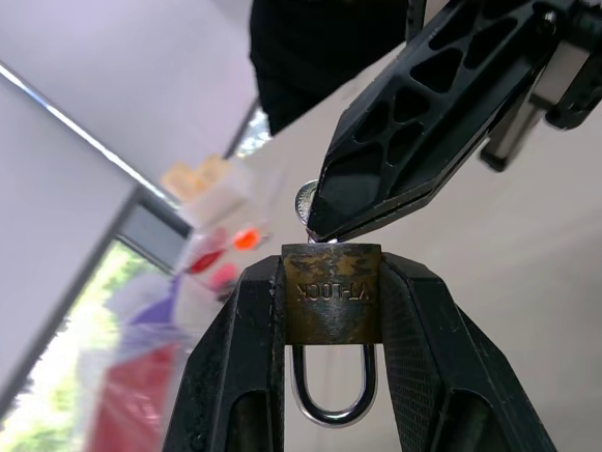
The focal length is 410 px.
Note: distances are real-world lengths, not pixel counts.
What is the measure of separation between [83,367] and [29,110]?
26.69 inches

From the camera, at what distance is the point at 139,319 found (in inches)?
17.48

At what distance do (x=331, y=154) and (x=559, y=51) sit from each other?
57 mm

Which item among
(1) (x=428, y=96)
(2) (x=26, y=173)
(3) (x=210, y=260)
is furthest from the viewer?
(2) (x=26, y=173)

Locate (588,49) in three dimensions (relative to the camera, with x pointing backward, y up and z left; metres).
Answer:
(-0.093, 0.040, -0.064)

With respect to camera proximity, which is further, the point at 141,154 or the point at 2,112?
the point at 141,154

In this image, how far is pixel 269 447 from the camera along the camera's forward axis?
6.0 cm

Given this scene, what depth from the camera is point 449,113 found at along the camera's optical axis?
89mm

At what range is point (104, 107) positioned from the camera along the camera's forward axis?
3.197 ft

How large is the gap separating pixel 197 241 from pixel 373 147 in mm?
613

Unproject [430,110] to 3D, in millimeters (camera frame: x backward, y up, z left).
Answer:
(-91, 25, -28)

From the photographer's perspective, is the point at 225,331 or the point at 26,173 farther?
the point at 26,173

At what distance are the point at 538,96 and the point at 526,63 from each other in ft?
0.057

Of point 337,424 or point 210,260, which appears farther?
point 210,260

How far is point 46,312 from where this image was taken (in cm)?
66.9

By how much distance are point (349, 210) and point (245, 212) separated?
551mm

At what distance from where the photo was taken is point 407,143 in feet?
0.304

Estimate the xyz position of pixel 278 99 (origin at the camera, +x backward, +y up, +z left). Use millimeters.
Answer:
(-906, 278, 50)

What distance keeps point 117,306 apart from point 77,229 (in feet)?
1.323

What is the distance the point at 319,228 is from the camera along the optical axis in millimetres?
107

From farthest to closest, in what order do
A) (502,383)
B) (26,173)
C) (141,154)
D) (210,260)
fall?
(141,154), (26,173), (210,260), (502,383)

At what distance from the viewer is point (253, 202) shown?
64.8 centimetres

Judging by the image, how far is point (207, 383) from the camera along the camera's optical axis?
0.061 metres
